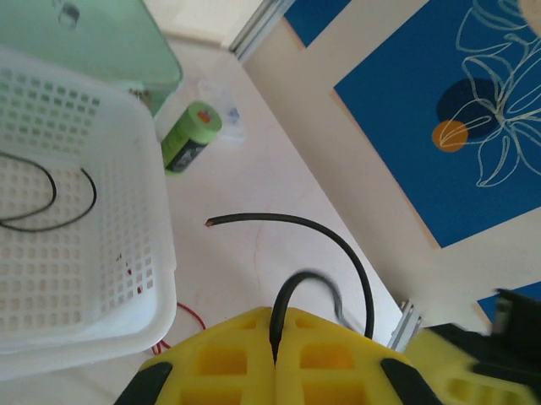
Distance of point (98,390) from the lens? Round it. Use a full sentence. Point (98,390) sits 0.30 m from the camera.
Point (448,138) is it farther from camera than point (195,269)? yes
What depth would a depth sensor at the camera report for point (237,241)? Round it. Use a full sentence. From the viewpoint of this photo, point (237,241) is 0.50 m away.
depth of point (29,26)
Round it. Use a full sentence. Point (29,26) appears at a camera distance of 0.34 m.
